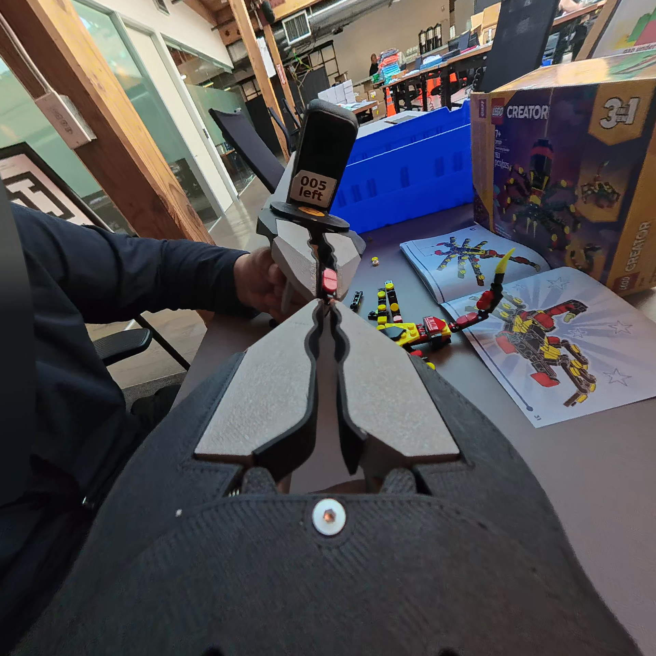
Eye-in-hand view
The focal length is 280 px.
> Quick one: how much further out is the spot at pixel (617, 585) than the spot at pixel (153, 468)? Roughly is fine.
roughly 5 centimeters
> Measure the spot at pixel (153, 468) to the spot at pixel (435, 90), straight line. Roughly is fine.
roughly 603 centimeters
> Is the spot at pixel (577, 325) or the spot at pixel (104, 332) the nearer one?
the spot at pixel (577, 325)
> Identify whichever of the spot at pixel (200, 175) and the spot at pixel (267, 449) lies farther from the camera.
the spot at pixel (200, 175)
